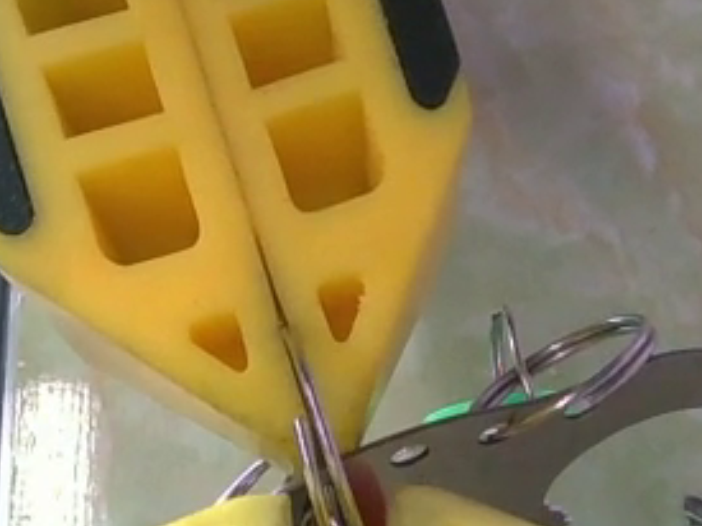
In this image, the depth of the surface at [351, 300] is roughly 10 centimetres.
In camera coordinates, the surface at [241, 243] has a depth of 10 centimetres.
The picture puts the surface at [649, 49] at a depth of 32 centimetres.
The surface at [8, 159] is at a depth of 9 centimetres.
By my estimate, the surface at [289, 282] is 10 centimetres from the camera.
